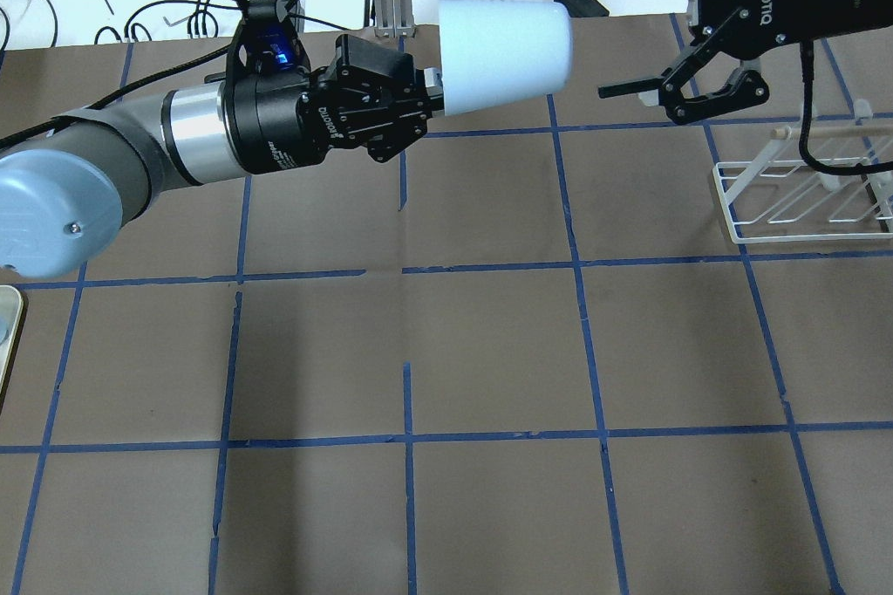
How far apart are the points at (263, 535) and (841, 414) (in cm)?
73.9
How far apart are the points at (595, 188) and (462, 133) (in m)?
0.225
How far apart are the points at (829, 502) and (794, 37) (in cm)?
60.6
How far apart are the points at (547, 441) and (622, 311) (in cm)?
21.2
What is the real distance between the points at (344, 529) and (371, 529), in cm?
3.3
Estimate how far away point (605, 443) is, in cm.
77.0
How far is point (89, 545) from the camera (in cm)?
75.1
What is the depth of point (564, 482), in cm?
75.4
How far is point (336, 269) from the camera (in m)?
0.893
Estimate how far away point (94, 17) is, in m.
1.240
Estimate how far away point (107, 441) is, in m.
0.802
